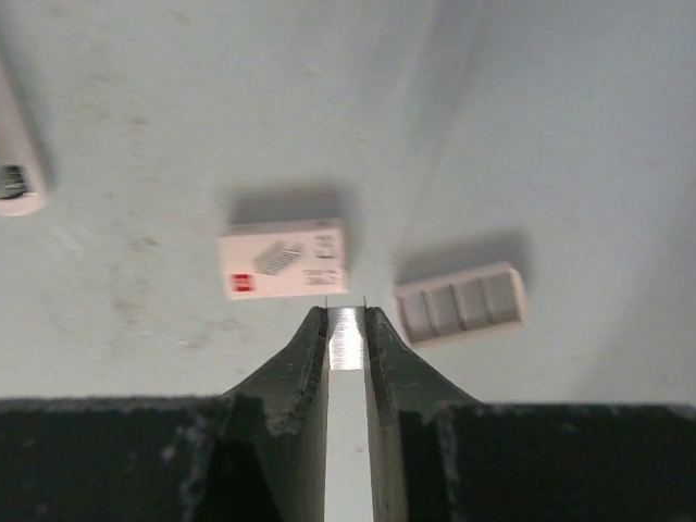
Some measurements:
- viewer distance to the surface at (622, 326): 0.229 m
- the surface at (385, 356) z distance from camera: 0.101 m
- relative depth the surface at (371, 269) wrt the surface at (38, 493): 0.192 m
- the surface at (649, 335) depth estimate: 0.230 m
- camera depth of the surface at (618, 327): 0.229 m
